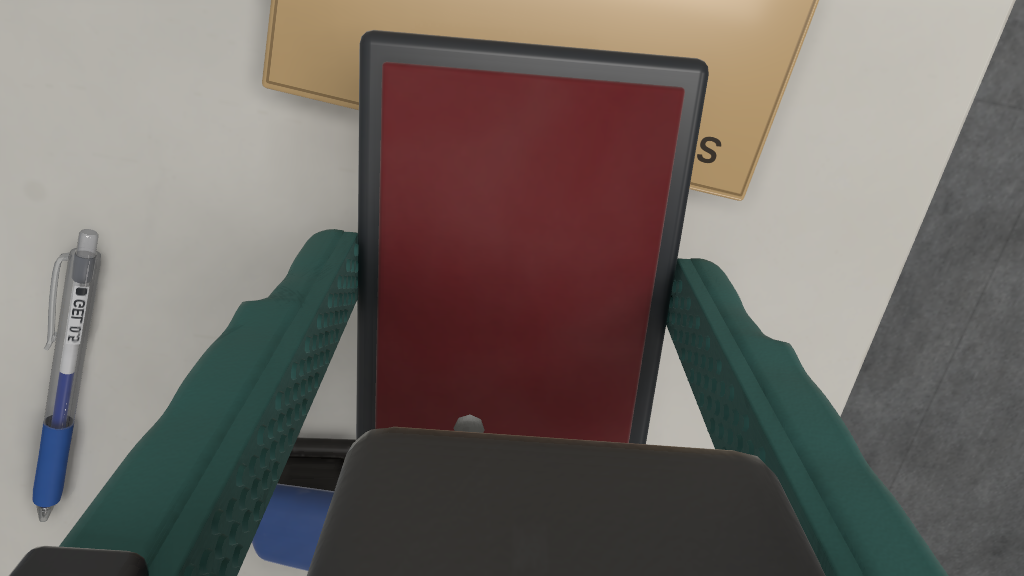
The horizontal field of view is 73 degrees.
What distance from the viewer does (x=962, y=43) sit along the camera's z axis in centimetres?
25.7

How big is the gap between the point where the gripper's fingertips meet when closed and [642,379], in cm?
4.0

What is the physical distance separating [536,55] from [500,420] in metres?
0.086

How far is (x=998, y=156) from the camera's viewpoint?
1037mm

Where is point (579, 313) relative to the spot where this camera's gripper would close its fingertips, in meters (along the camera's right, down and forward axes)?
(0.015, 0.009, -0.006)

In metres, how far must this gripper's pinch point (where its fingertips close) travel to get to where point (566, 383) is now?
0.029

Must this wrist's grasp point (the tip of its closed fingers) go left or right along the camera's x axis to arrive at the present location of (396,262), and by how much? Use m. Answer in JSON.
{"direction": "left", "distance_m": 0.027}

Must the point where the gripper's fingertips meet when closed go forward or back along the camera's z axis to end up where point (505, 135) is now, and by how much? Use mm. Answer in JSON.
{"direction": "back", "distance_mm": 20}

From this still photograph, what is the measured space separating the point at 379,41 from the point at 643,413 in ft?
0.350

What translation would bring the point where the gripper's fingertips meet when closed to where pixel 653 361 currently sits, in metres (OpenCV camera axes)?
(0.034, 0.021, 0.001)

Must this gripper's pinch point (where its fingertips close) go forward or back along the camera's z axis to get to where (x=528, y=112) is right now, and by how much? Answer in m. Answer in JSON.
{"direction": "back", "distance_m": 0.021}

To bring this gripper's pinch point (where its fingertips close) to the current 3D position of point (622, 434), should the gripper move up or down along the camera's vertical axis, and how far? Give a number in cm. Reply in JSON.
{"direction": "down", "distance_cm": 4.0}

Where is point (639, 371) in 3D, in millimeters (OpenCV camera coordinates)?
(31, 20, 168)

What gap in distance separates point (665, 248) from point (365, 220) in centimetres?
6.9

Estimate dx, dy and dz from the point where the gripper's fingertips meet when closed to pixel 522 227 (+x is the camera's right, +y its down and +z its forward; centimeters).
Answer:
(0.1, -1.1, -1.3)

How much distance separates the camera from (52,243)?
267 millimetres

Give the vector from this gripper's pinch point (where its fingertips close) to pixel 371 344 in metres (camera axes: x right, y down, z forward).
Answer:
(-0.035, 0.017, -0.002)

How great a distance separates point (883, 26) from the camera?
9.97 inches

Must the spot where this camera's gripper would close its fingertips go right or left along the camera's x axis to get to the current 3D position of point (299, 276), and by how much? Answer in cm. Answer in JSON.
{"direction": "left", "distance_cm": 4.4}

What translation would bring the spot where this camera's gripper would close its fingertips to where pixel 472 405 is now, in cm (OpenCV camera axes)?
(-1.1, 3.2, 0.2)
